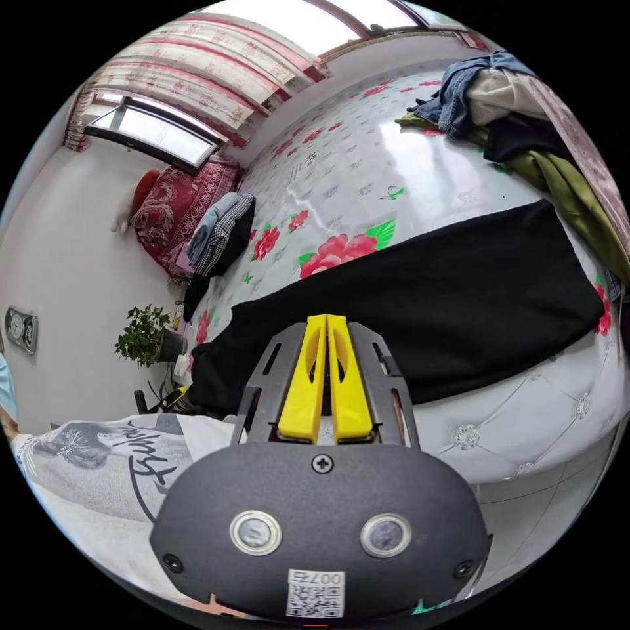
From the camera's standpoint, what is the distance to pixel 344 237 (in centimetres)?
36.5

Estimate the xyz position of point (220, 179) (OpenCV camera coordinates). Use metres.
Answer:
(-0.808, -1.207, 1.173)

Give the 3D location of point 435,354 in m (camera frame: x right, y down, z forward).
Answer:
(0.151, 0.042, 0.204)

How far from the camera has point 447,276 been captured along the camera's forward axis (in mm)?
211

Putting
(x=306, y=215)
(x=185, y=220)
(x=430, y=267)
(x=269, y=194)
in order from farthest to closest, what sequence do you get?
(x=185, y=220) → (x=269, y=194) → (x=306, y=215) → (x=430, y=267)

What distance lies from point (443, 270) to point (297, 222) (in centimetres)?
43.6

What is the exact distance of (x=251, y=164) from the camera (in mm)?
1295

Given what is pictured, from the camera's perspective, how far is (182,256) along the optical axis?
3.310 feet

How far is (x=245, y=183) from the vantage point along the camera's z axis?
1206 millimetres

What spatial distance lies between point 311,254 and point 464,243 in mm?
318

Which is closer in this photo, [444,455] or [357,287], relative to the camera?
[444,455]

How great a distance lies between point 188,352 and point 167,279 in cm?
81.2

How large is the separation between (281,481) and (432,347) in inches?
9.13

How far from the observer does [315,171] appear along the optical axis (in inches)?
21.34

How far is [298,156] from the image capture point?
70.4 centimetres

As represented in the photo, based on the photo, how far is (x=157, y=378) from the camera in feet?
3.64

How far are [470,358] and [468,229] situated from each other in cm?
18.4

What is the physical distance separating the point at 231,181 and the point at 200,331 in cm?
134.6

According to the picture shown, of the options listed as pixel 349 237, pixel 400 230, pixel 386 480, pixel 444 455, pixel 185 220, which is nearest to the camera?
pixel 386 480

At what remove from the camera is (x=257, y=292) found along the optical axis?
1.769 ft

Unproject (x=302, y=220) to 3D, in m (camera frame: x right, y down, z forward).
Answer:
(-0.038, -0.292, 0.491)

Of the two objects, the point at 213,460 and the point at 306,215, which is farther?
the point at 306,215

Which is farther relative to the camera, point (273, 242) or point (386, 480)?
point (273, 242)
